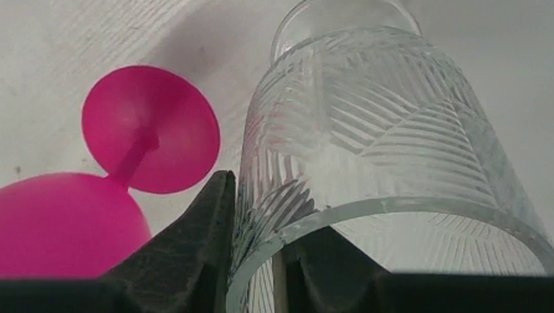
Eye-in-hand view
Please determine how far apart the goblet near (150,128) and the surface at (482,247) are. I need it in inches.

7.6

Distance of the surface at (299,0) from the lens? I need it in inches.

9.4

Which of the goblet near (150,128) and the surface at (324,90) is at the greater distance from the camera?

goblet near (150,128)

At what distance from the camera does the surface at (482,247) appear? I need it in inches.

4.9

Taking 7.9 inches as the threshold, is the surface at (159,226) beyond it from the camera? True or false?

true

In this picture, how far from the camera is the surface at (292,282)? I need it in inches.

3.3

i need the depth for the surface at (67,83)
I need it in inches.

10.8

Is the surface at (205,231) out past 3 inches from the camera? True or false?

true

